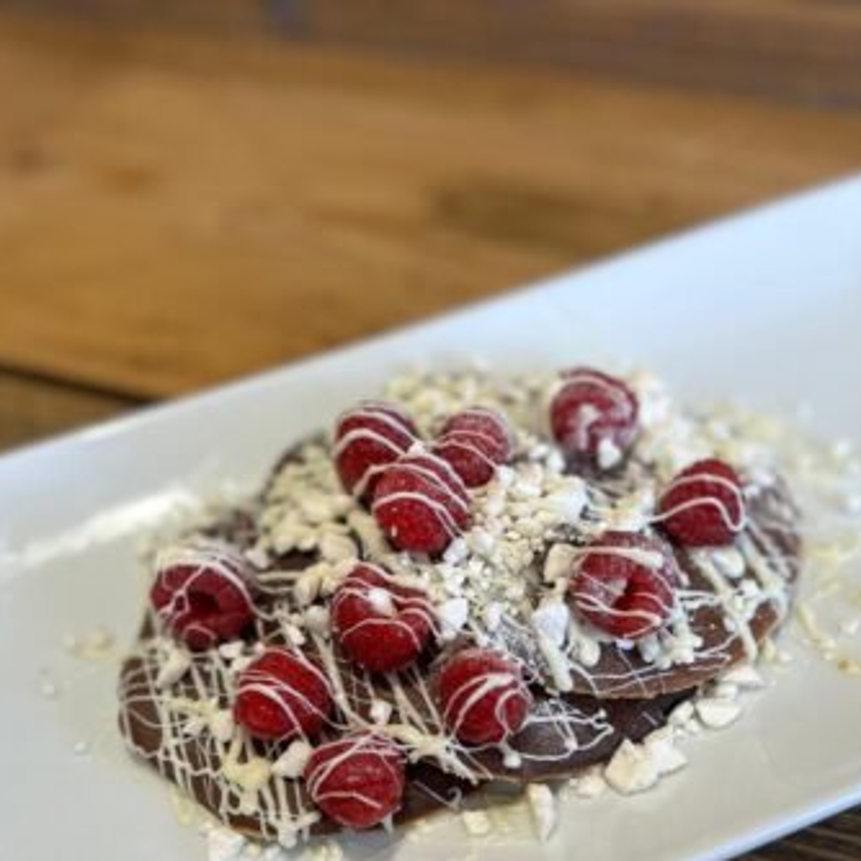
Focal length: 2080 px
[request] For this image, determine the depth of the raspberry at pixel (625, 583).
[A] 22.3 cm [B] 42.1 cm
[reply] B
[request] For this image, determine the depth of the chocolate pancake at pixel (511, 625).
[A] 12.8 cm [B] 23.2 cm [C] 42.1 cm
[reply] C
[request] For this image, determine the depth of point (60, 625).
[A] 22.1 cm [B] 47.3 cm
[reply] B
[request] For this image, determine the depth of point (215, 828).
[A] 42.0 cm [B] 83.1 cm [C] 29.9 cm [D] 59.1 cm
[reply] A
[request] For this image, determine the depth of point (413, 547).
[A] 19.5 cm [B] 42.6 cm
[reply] B
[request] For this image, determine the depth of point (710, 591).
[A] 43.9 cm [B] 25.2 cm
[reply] A
